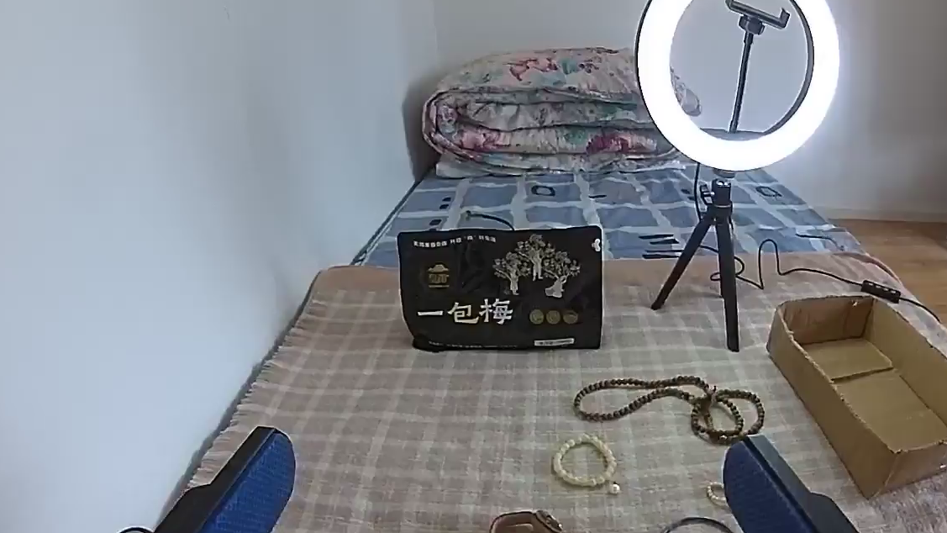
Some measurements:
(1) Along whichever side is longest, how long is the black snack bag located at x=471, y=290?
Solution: 9.3 inches
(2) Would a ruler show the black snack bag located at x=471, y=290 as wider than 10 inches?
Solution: no
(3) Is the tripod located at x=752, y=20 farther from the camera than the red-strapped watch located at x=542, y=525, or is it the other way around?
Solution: the tripod
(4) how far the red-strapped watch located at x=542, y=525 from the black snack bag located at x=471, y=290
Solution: 11.9 inches
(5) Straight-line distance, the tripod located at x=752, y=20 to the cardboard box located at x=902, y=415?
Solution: 17.9 inches
